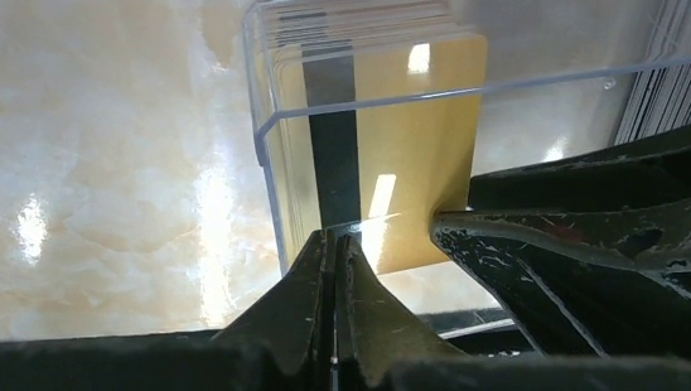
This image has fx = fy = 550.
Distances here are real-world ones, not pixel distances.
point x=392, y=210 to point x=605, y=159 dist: 6.4 centimeters
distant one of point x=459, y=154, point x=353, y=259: point x=459, y=154
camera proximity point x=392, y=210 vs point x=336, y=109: point x=336, y=109
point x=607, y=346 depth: 13.4 centimeters
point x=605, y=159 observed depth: 14.7 centimeters
